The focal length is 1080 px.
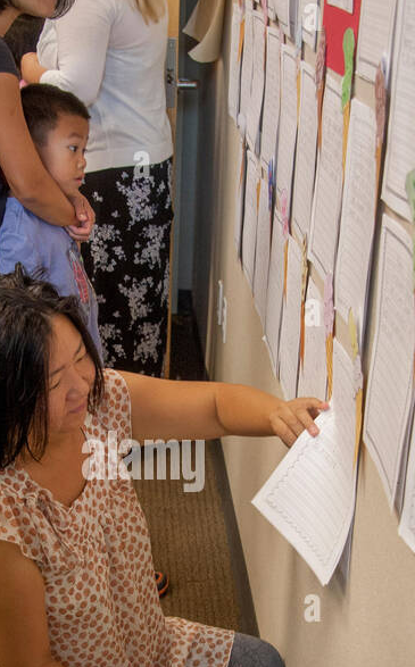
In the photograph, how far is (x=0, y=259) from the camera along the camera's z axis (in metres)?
2.04

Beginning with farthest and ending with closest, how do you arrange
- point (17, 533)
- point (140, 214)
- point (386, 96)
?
point (140, 214) → point (17, 533) → point (386, 96)

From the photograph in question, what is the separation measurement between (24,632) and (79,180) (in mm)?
1028

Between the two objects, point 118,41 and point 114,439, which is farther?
point 118,41

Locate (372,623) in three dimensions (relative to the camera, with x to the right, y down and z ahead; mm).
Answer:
(187, 325, 1190)

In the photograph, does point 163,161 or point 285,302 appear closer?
point 285,302

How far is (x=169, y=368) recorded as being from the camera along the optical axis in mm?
3604

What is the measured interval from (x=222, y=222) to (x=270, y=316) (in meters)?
1.21

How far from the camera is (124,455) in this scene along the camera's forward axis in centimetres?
165

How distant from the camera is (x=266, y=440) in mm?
2164

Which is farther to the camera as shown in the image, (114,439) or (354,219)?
(114,439)

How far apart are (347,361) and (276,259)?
2.20 feet

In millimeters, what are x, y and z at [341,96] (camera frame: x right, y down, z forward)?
(160, -280, 1379)

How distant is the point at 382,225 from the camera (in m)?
1.15

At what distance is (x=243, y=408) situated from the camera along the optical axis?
158 cm

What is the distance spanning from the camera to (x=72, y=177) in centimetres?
214

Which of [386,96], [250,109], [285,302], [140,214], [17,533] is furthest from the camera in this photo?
[140,214]

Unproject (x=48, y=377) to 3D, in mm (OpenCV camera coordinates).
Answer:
(-203, 57, 1378)

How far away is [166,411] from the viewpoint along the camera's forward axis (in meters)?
1.66

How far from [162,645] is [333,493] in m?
0.51

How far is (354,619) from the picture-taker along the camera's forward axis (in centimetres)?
129

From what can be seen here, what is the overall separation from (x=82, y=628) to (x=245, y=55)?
1472 millimetres

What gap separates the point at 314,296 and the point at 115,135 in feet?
4.28
